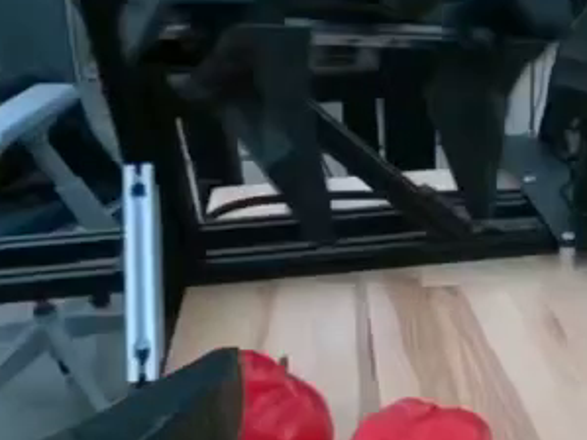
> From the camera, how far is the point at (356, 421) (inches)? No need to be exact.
15 inches
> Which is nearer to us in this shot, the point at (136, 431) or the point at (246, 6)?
the point at (136, 431)
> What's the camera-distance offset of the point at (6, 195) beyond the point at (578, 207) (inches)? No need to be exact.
35 inches
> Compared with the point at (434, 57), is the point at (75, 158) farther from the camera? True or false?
true
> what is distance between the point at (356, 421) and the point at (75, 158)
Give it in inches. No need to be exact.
44 inches
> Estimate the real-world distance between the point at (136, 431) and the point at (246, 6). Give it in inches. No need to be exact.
6 inches
